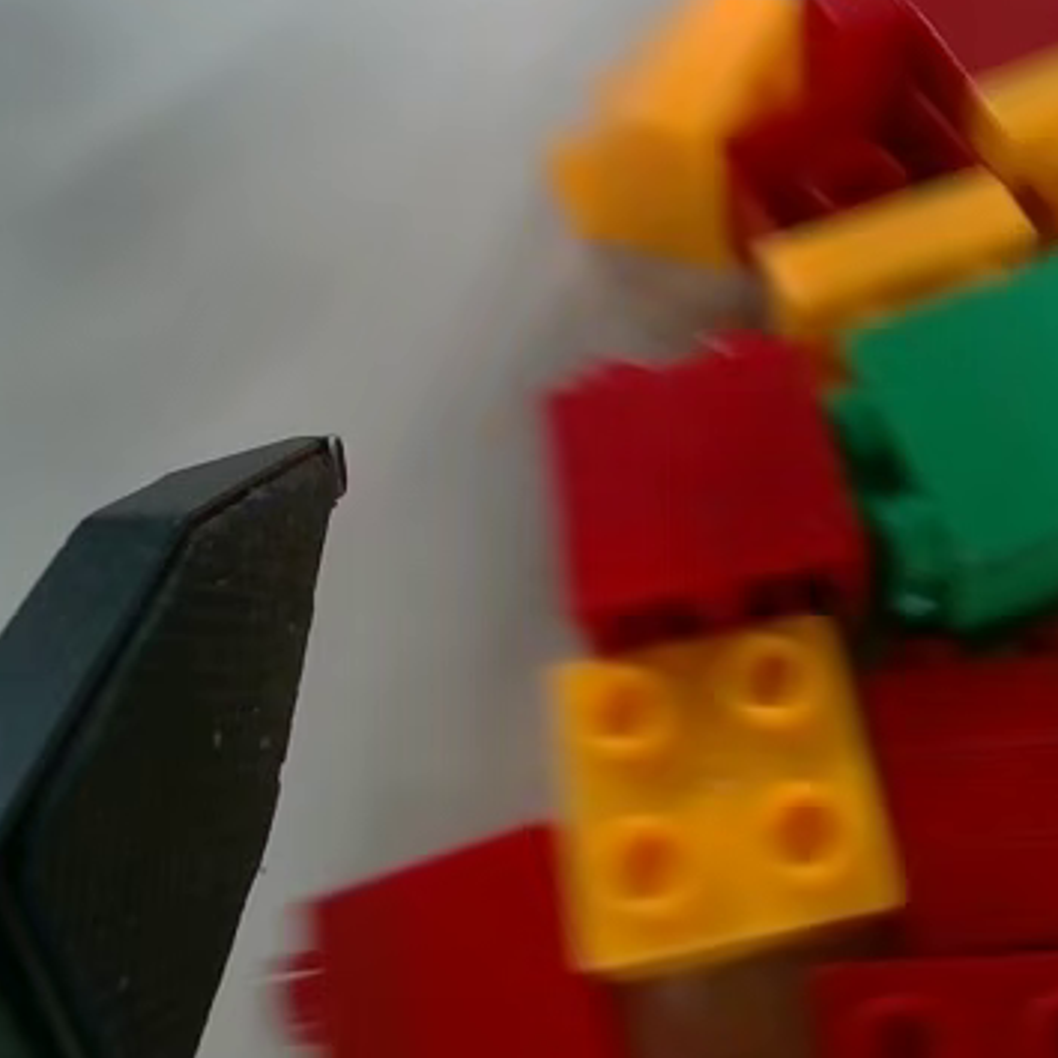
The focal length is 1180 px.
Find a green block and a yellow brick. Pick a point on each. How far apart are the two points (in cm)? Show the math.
Green block: at (996, 407), depth ~ 12.3 cm
Yellow brick: at (724, 823), depth ~ 11.4 cm
Offset in the image plane ~ 4.9 cm
Depth offset = 12.3 - 11.4 = 0.9 cm
Straight-line distance = sqrt(offset in the image plane**2 + depth offset**2) = sqrt(4.9**2 + 0.9**2) = 5.0 cm
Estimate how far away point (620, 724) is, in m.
0.120
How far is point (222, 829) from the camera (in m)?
0.074
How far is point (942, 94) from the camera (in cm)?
16.2
